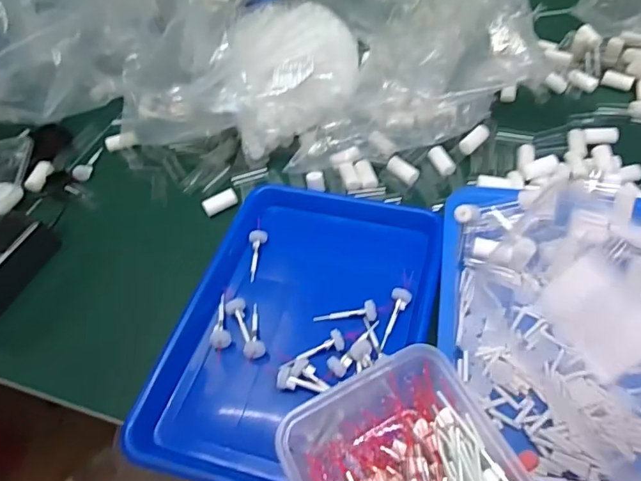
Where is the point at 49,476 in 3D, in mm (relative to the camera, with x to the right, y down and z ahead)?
(-598, 522, 1170)

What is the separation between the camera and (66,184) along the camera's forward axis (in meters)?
0.69

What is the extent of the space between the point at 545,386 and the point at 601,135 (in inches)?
14.50

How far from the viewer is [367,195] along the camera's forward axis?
617 millimetres

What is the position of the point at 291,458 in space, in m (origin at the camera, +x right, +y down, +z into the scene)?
(-0.015, 0.124, 0.287)

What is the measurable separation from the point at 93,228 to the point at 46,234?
0.176 feet

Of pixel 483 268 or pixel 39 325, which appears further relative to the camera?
pixel 39 325

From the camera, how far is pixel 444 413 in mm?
300

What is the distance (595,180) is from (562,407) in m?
0.28

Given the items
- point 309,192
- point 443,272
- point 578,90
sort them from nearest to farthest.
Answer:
point 443,272 → point 309,192 → point 578,90

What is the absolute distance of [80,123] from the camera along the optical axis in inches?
30.49

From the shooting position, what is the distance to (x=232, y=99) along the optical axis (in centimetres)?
62.9

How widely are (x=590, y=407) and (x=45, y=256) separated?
2.083ft

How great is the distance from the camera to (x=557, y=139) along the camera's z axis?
636 mm

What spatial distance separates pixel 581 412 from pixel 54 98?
792mm

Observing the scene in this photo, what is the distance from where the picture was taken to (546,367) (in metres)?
0.46

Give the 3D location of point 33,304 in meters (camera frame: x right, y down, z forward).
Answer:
(-0.349, 0.076, 0.632)

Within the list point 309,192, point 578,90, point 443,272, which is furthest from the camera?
point 578,90

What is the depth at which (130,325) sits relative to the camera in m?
0.74

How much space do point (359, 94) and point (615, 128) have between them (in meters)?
0.35

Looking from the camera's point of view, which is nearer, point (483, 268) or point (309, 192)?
point (483, 268)

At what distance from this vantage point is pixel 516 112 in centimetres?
70.6

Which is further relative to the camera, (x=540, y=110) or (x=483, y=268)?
(x=540, y=110)
